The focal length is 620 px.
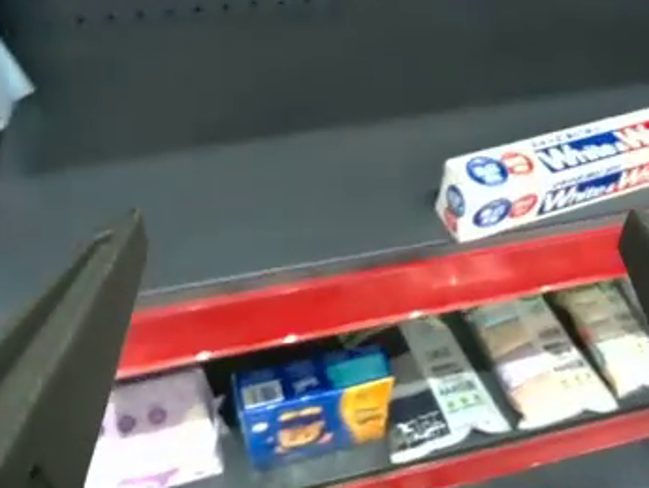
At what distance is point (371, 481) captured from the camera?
2.319ft

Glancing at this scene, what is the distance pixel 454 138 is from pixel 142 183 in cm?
23.0

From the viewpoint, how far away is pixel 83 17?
52.3cm

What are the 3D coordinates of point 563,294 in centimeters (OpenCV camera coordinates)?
(32.7, 7.1, 83.2)

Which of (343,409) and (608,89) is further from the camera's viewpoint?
(343,409)

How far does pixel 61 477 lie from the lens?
88 mm

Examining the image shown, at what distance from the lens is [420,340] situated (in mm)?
768

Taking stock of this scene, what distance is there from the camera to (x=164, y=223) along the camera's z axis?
0.399 m

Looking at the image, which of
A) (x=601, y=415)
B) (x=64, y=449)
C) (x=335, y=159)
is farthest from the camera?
(x=601, y=415)

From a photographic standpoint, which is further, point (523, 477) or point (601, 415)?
point (523, 477)

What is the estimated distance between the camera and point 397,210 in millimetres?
414

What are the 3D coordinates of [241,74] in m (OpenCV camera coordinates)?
(-0.068, -0.138, 0.509)

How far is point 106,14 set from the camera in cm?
52.7

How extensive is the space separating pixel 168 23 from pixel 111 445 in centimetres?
40.6

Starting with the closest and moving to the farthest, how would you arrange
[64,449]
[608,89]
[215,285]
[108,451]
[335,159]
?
[64,449], [215,285], [335,159], [608,89], [108,451]

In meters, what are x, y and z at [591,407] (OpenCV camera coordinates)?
(0.334, 0.205, 0.754)

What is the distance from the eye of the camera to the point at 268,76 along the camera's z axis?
50.9 cm

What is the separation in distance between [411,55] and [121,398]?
448 millimetres

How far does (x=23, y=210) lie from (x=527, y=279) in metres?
0.337

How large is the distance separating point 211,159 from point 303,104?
0.092 meters

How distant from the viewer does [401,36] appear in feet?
1.811

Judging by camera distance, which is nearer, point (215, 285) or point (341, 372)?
point (215, 285)

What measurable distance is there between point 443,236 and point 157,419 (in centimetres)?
38.7
